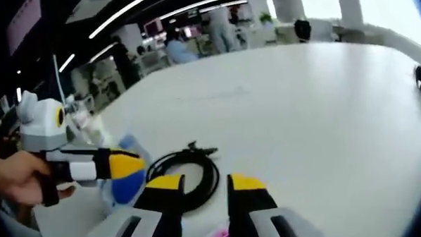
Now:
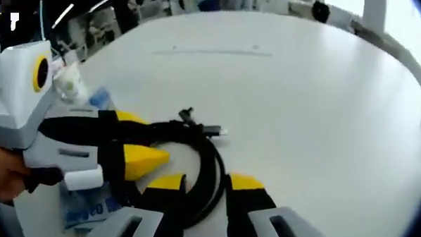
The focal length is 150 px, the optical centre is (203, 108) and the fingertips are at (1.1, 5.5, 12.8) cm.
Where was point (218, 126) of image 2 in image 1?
[215, 148]
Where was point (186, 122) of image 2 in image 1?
[192, 149]
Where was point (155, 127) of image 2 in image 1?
[173, 155]
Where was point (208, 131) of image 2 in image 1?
[206, 150]
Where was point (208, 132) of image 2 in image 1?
[205, 151]
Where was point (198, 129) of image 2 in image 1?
[200, 151]
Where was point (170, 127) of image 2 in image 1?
[182, 154]
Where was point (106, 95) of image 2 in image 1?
[133, 140]
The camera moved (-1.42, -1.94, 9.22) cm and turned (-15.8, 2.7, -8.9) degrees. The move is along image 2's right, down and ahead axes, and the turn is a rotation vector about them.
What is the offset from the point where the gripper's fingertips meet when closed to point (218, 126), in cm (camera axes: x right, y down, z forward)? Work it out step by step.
In image 1: (215, 148)
Lens distortion: too large to triangulate
Depth by eye ≈ 14.1 cm
Right of the camera = (x - centre x) × depth / focal length = (218 - 203) × 14.1 / 150 = 1.4 cm
Down from the camera = (y - centre y) × depth / focal length = (126 - 108) × 14.1 / 150 = 1.7 cm
Offset = (right, down, depth) - fingertips = (1.4, 1.7, 14.1) - (1.1, 5.5, 12.8) = (0.3, -3.8, 1.3) cm
Is that point where the fingertips would close? no
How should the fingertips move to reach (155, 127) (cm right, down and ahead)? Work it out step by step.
In image 1: (173, 155)
Lens distortion: too large to triangulate
Depth by eye ≈ 15.6 cm
Right of the camera ≈ -5.2 cm
Down from the camera ≈ 2.0 cm
Offset = (right, down, depth) - fingertips = (-5.2, 2.0, 15.6) - (1.1, 5.5, 12.8) = (-6.3, -3.5, 2.8) cm
Is that point where the fingertips would close? no
